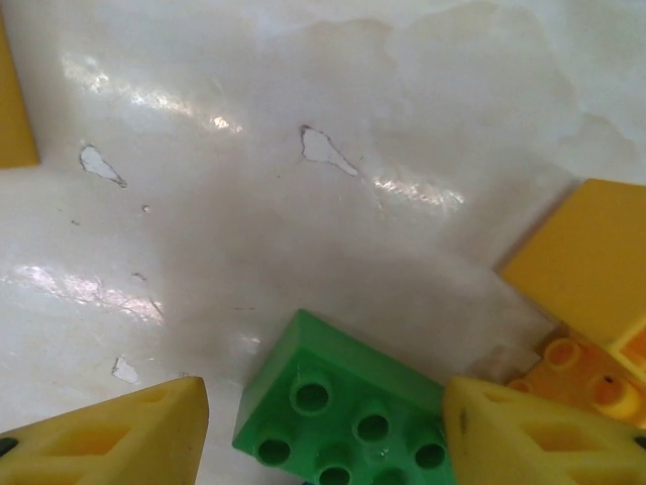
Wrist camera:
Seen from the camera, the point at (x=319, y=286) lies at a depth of 4.0 in.
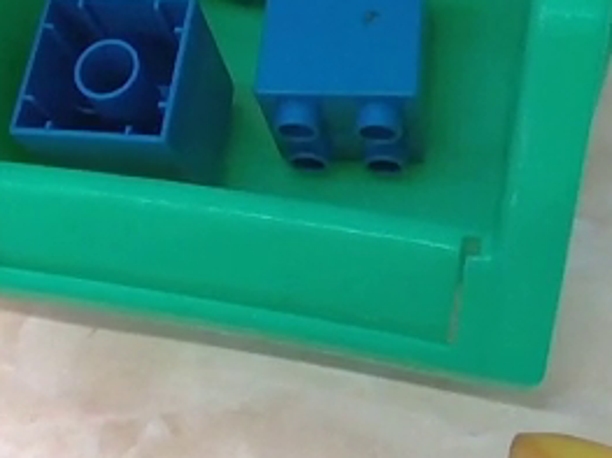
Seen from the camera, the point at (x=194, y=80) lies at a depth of 7.0 in.
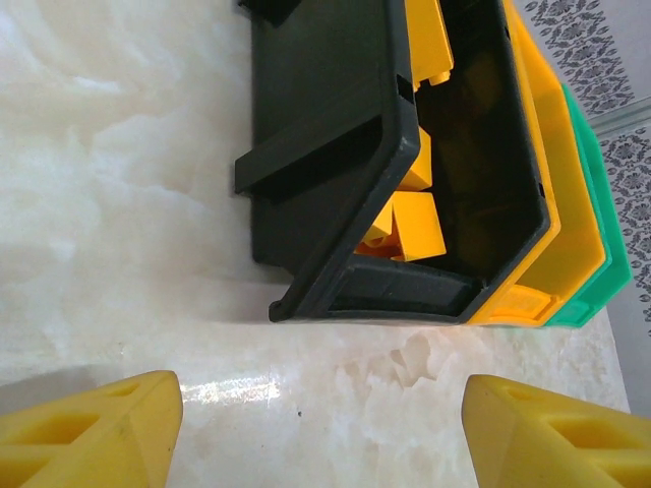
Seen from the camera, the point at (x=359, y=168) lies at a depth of 4.6 in.
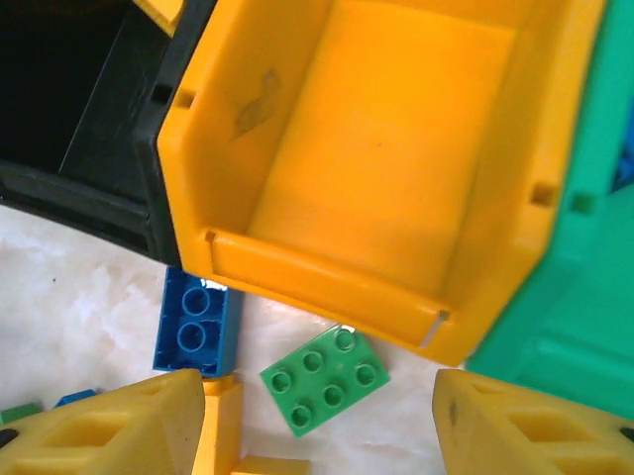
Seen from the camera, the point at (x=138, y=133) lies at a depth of 5.2 in.
